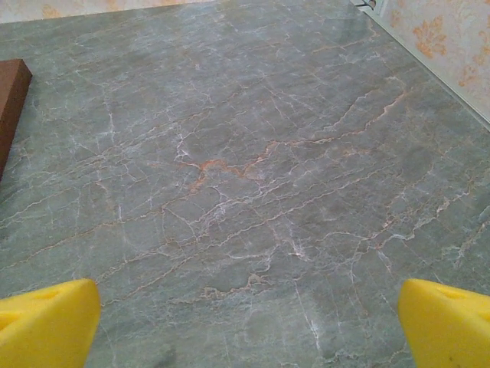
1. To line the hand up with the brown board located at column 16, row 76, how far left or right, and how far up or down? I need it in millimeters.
left 187, then up 44
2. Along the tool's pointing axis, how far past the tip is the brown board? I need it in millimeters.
183
